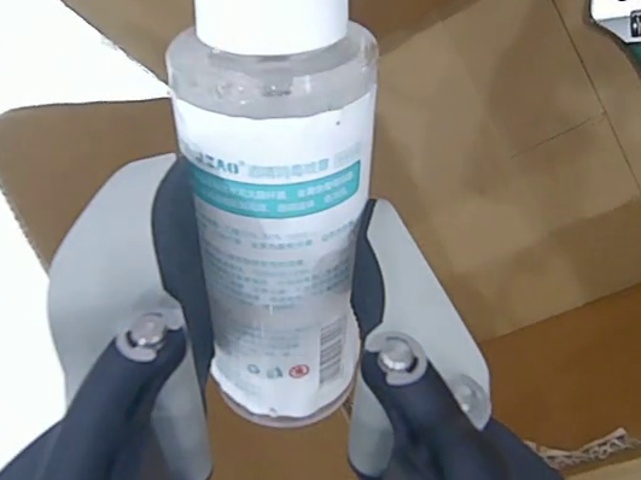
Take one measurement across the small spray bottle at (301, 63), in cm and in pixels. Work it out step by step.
Actual size: about 3.9 cm
Opposite edges: (167, 58), (375, 67)
Apparent size = sqrt((375 - 167)^2 + (67 - 58)^2) = 208 px
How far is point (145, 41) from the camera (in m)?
0.24
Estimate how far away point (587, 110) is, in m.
0.36
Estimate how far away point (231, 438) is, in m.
0.19
